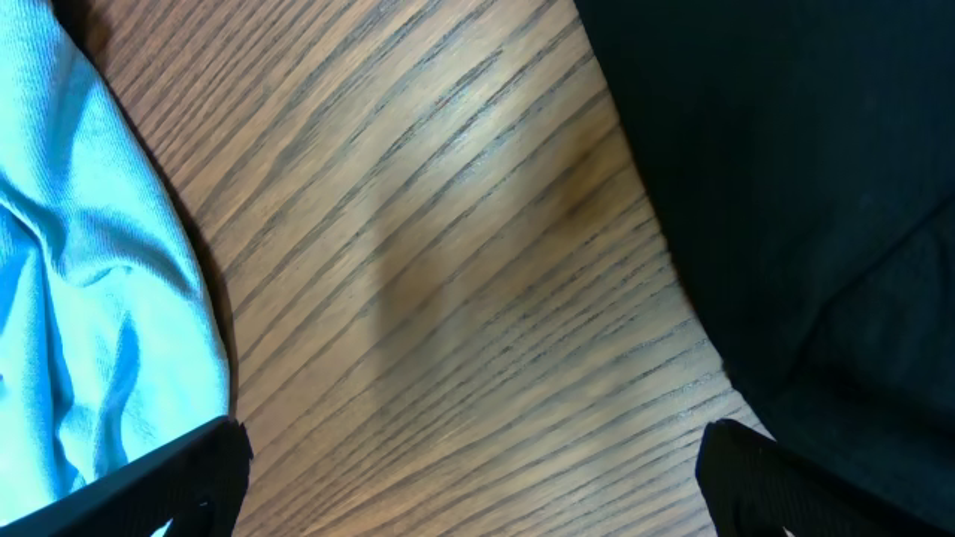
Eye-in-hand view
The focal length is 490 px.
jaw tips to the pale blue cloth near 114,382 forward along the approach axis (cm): 7.7
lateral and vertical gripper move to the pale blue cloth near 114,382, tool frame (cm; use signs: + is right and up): (-13.9, -4.6)
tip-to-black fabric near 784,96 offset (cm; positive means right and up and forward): (+8.2, +5.9, +6.4)
